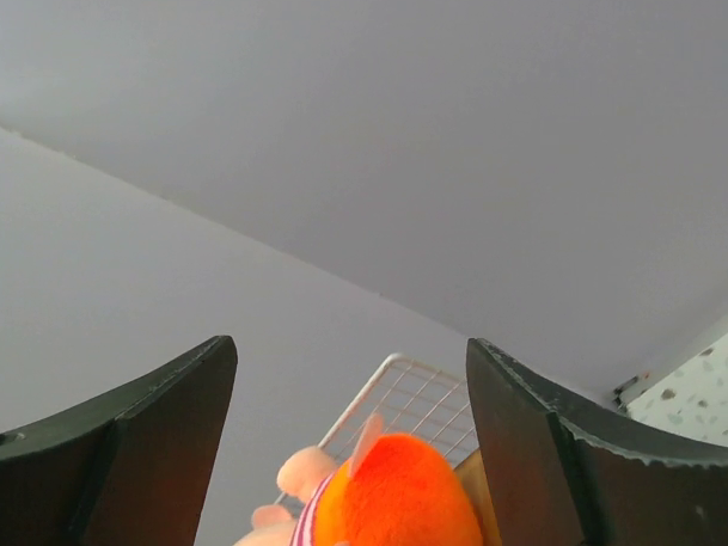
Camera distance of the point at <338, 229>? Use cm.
57.5
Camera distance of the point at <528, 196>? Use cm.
52.0
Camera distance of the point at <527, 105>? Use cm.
46.0
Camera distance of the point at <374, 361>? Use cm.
54.8
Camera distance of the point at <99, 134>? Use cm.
53.1
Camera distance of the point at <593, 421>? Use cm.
8.1
